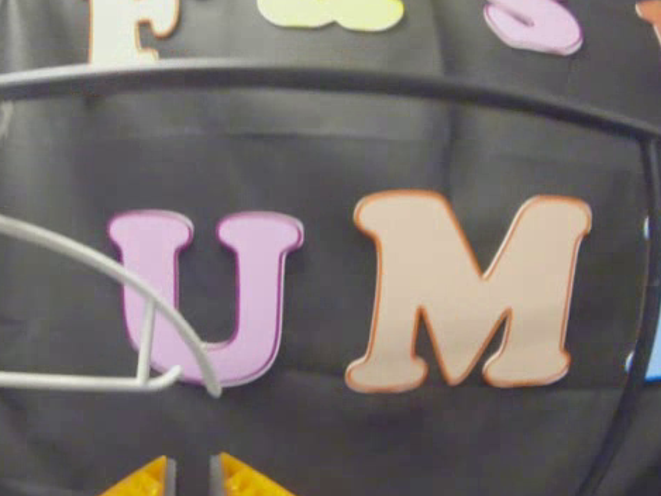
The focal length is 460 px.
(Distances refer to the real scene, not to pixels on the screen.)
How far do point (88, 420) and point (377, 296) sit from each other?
20.25 inches

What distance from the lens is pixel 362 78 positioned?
224 mm

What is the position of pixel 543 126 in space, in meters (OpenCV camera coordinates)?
(0.342, -0.208, 0.616)

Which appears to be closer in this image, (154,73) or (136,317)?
(154,73)

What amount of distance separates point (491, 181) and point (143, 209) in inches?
20.17

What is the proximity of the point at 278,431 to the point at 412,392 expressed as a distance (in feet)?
0.677

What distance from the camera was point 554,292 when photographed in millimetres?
581

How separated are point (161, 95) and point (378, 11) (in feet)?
1.273

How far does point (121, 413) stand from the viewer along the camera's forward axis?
2.015 feet

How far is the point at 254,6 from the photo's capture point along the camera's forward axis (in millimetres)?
647

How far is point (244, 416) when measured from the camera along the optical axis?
614 millimetres

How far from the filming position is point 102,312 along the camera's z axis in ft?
2.074

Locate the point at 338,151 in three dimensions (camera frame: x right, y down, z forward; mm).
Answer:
(17, -149, 609)

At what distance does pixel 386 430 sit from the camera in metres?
0.600

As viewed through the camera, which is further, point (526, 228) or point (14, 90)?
point (526, 228)

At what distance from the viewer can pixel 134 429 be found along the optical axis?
24.11 inches

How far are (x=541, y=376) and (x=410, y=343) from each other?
22.2 cm

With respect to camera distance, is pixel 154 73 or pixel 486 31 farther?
pixel 486 31

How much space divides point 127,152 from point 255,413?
499 millimetres

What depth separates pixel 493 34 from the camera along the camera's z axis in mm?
635

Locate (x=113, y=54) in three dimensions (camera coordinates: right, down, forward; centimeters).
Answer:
(-34.8, -39.6, 64.9)
